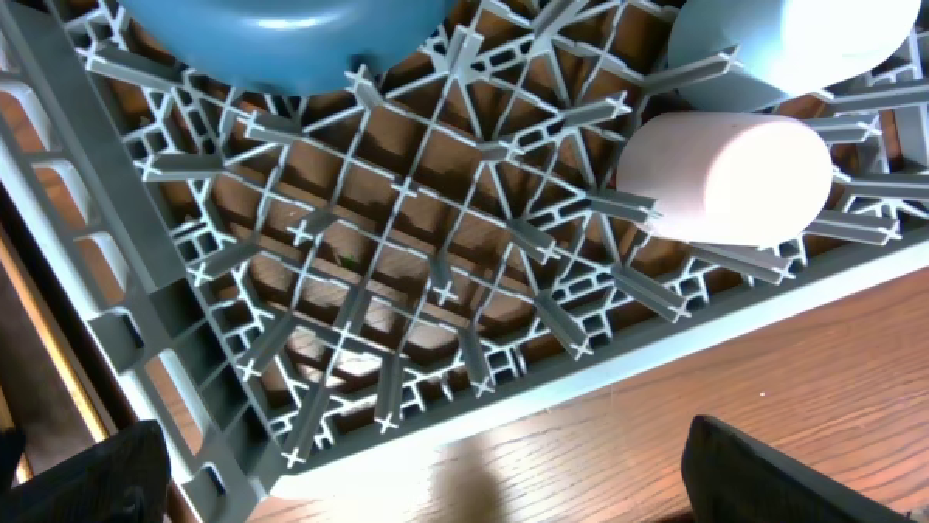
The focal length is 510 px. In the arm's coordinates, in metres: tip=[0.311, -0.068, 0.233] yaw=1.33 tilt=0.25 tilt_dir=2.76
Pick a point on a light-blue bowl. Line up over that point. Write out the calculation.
Light-blue bowl: at (790, 39)
Where the gripper would land: (416, 263)
Gap right in the image ≈ 0.156 m
Gap up in the image ≈ 0.114 m
Image right, in the arm's axes = (cos(yaw), sin(yaw)) = (cos(1.33), sin(1.33)) = (0.238, 0.971)
Image up, in the arm's axes = (-sin(yaw), cos(yaw)) = (-0.971, 0.238)
Move = gap right × image right + gap up × image up = 0.156 × (0.238, 0.971) + 0.114 × (-0.971, 0.238) = (-0.074, 0.179) m
Goal = tip + move = (0.311, -0.068) + (-0.074, 0.179) = (0.237, 0.111) m
Length of the move = √((-0.074)² + 0.179²) = 0.194 m
Lined up before moving (within 0.02 m)? 0.194 ≥ 0.02, so no
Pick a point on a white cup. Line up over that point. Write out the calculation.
White cup: at (728, 173)
Where the gripper would land: (416, 263)
Gap right in the image ≈ 0.135 m
Gap up in the image ≈ 0.058 m
Image right, in the arm's axes = (cos(yaw), sin(yaw)) = (cos(1.33), sin(1.33)) = (0.238, 0.971)
Image up, in the arm's axes = (-sin(yaw), cos(yaw)) = (-0.971, 0.238)
Move = gap right × image right + gap up × image up = 0.135 × (0.238, 0.971) + 0.058 × (-0.971, 0.238) = (-0.024, 0.145) m
Goal = tip + move = (0.311, -0.068) + (-0.024, 0.145) = (0.287, 0.077) m
Length of the move = √((-0.024)² + 0.145²) = 0.147 m
Lined up before moving (within 0.02 m)? 0.147 ≥ 0.02, so no
